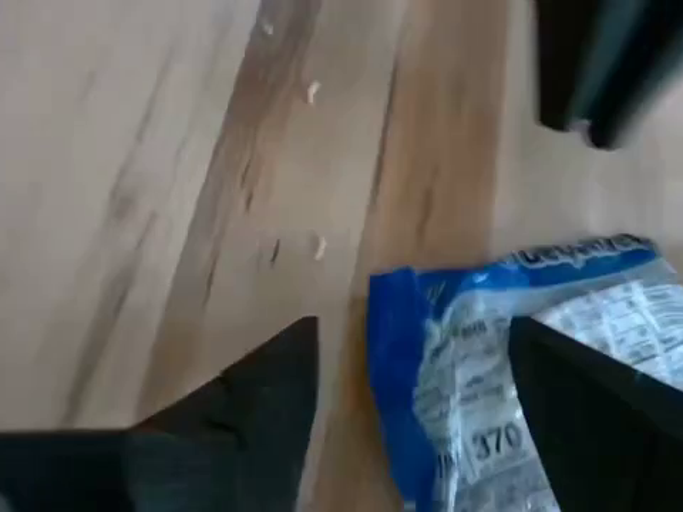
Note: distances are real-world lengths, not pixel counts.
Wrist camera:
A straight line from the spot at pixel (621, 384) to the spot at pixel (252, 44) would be 12.2 cm long.
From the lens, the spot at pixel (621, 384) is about 6.7 cm away.
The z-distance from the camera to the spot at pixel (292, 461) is 8.1 cm.
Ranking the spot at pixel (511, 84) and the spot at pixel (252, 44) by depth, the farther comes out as the spot at pixel (511, 84).
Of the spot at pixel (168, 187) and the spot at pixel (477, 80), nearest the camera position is the spot at pixel (168, 187).
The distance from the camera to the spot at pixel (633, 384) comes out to 6.7 cm.
